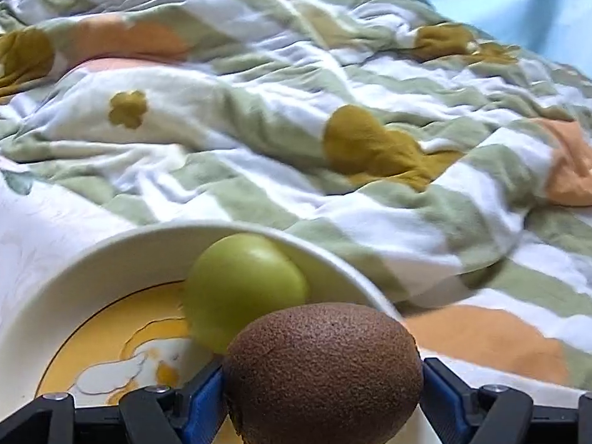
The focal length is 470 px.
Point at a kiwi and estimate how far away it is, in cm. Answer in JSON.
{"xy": [321, 383], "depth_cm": 11.2}
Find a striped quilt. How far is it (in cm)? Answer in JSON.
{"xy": [551, 236], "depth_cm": 57.5}
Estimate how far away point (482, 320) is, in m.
0.430
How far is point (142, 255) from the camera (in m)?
0.224
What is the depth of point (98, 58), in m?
0.727
